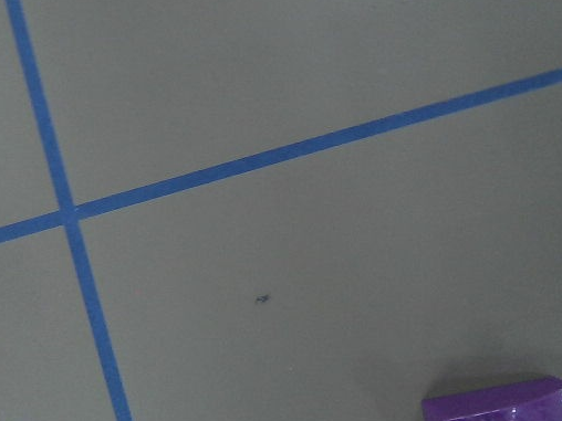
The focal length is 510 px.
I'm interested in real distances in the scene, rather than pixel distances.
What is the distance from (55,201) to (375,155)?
217 mm

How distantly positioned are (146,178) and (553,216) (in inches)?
11.05

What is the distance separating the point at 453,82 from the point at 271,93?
126 millimetres

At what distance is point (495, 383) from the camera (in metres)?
0.36

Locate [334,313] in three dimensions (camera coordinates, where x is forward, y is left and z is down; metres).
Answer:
(0.349, -0.036, 0.069)

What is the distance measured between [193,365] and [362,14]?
26.5cm

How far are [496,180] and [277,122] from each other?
0.16 metres

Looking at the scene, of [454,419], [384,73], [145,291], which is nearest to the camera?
[454,419]

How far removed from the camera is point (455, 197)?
0.36 metres

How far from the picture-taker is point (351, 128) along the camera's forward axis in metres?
0.36

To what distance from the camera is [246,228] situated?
0.35 meters

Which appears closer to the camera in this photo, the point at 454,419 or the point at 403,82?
the point at 454,419

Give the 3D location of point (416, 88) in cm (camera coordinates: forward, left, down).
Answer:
(36.1, -9.3, -8.4)

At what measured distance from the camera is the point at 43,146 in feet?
1.10

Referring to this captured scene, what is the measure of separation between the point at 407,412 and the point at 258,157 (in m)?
0.20

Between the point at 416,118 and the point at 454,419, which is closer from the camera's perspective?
the point at 454,419

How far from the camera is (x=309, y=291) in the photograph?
0.35m

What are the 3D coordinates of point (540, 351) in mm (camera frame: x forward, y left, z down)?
(361, -178, 97)

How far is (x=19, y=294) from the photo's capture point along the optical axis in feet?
1.08

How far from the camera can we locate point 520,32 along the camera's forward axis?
370 mm

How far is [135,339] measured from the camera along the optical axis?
1.101ft

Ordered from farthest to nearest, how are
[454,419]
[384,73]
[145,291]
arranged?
[384,73], [145,291], [454,419]
